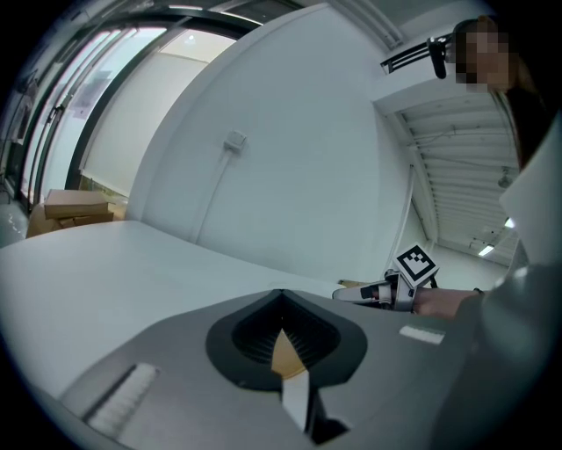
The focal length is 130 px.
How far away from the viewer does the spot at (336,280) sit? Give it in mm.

988

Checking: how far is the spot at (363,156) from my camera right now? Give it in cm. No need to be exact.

90

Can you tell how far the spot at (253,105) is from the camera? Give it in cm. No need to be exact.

56

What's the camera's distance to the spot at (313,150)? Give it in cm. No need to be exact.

73

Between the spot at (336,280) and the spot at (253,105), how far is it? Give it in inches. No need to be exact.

52

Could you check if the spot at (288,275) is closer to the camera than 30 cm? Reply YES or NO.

NO

